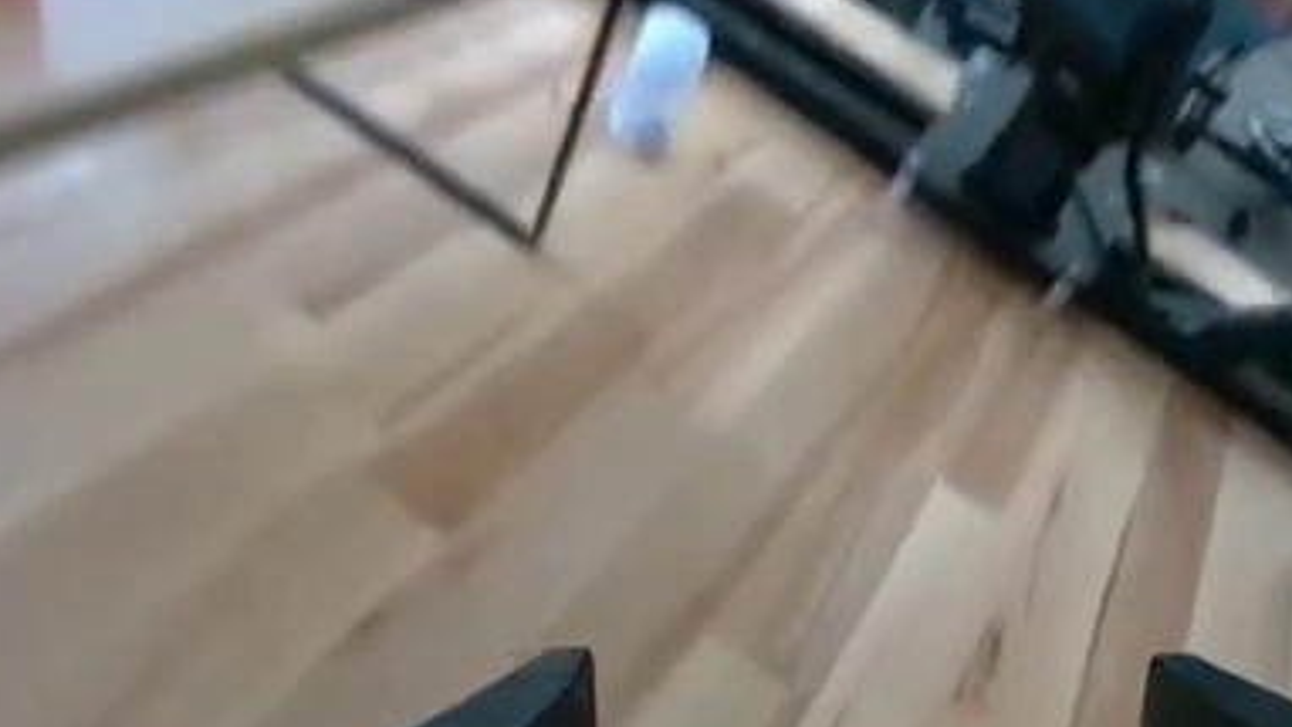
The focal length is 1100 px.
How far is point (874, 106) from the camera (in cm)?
65.5
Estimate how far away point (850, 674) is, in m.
0.40
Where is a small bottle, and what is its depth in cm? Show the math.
Location: (667, 62)
Opposite edges: (633, 147), (687, 12)
Span in pixels = sqrt((687 - 633)^2 + (147 - 12)^2) = 145 px
Physical span: about 6.9 cm
Distance from the camera = focal length * physical span / span in pixels = 1100 * 6.9 / 145 = 52.3 cm
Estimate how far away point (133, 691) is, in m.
0.29
